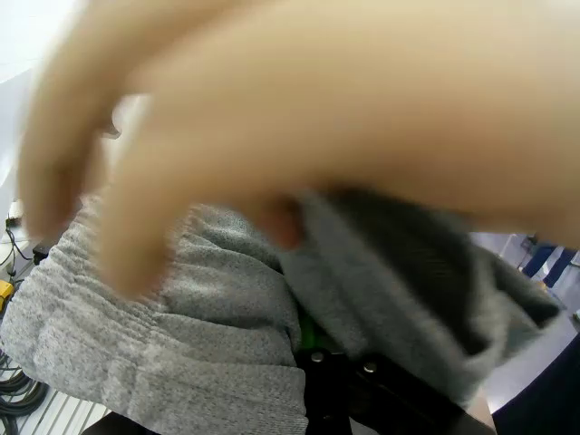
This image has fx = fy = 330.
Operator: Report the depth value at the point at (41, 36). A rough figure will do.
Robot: 143 cm
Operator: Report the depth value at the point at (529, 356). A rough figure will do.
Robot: 179 cm
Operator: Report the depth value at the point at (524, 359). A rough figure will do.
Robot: 177 cm
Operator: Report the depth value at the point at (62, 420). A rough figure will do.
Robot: 43 cm
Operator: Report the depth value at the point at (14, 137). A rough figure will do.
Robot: 70 cm
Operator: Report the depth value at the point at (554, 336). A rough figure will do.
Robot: 200 cm
